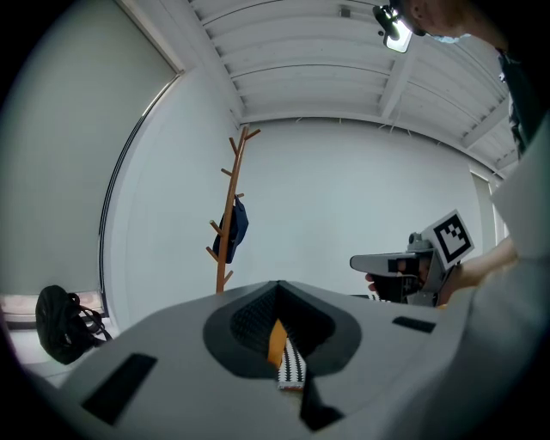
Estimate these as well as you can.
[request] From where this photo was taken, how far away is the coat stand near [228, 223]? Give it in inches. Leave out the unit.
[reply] 20
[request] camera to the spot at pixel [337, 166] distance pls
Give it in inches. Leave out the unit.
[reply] 48
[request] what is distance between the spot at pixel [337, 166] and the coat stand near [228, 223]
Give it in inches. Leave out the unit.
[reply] 49
